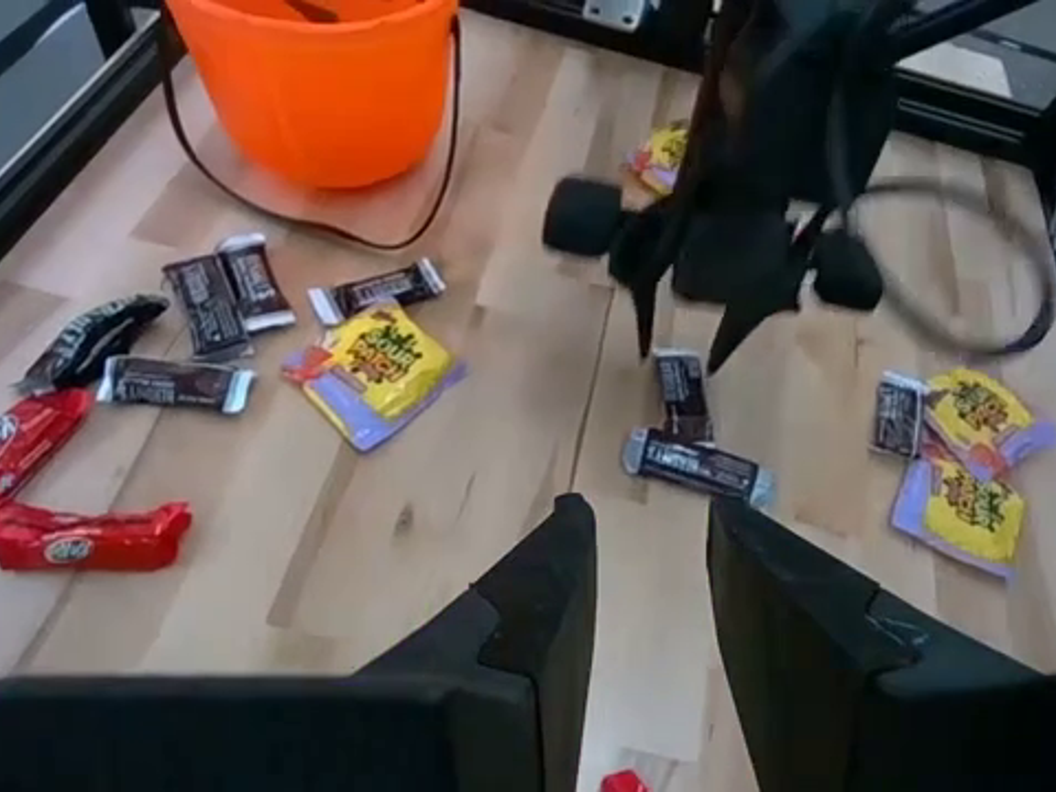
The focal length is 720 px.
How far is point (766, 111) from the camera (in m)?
0.270
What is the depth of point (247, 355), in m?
0.415
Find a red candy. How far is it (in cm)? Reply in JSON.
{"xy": [14, 443], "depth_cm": 35.0}
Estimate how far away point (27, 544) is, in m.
0.325
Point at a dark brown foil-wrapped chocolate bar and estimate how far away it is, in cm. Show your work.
Location: (146, 381)
Opposite edges: (103, 377), (248, 391)
Apparent span = sqrt((248 - 103)**2 + (391 - 377)**2) = 146 px
Physical span ~ 7.6 cm
Distance = focal length * physical span / apparent span = 720 * 7.6 / 146 = 37.5 cm
